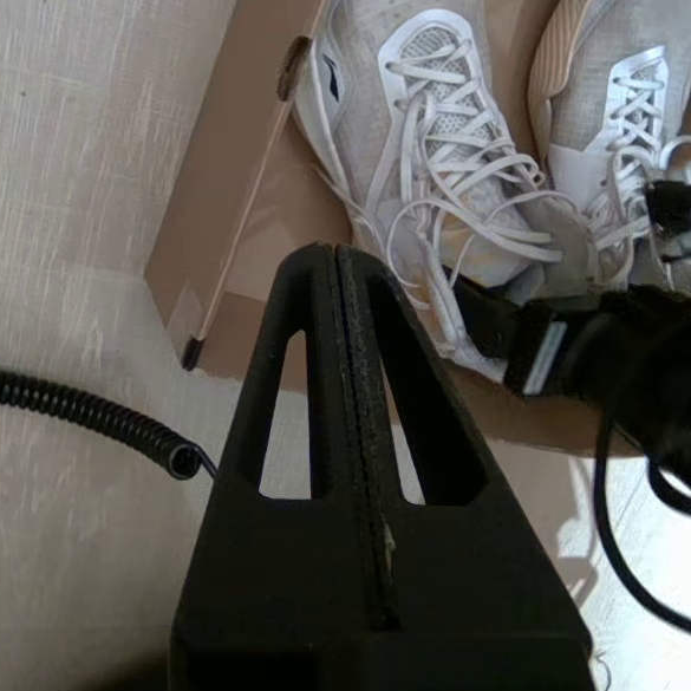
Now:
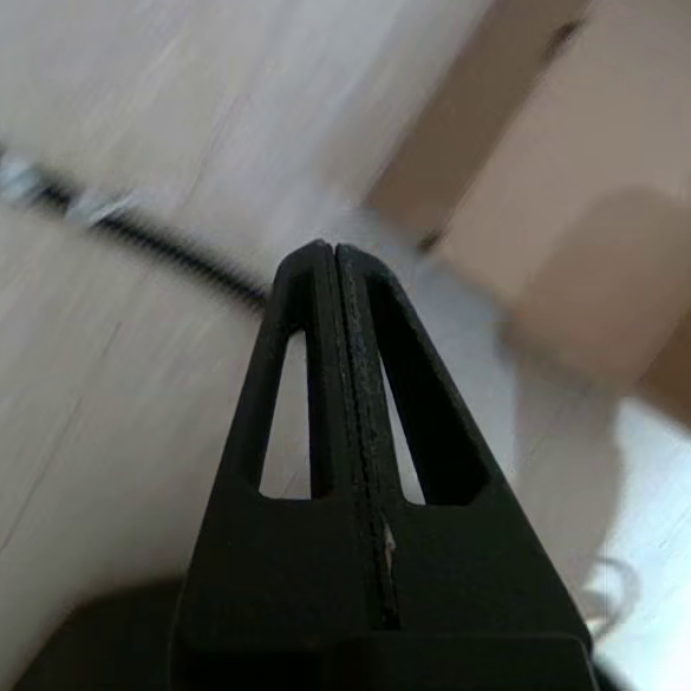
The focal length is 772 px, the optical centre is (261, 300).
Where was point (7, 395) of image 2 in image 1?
out of view
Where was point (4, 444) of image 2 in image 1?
out of view
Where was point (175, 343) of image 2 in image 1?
out of view
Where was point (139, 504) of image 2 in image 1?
[22, 636]
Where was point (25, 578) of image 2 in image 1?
out of view
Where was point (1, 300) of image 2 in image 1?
out of view
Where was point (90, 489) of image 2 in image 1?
out of view
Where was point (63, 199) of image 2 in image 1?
out of view
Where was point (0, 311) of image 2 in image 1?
out of view
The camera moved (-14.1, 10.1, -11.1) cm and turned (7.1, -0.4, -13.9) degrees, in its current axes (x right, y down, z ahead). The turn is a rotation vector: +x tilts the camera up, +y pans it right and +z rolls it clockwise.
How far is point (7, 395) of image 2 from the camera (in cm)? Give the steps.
In image 1: out of view, so can't triangulate
Estimated depth: about 62.2 cm
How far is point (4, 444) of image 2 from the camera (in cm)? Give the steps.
In image 1: out of view, so can't triangulate
Estimated depth: about 63.5 cm
